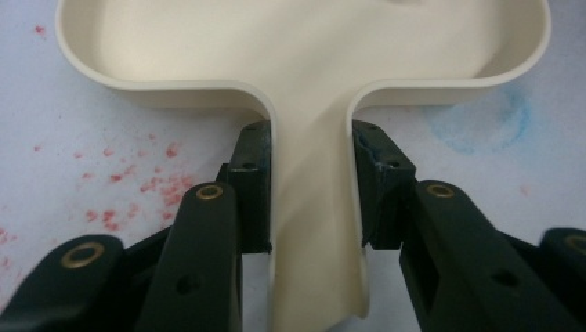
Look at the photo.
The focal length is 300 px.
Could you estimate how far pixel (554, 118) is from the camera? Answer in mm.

126 mm.

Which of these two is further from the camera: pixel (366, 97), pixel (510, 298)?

Pixel (366, 97).

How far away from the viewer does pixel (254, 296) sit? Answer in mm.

114 mm.

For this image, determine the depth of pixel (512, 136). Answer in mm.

125 mm.

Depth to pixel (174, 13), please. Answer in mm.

122 mm.

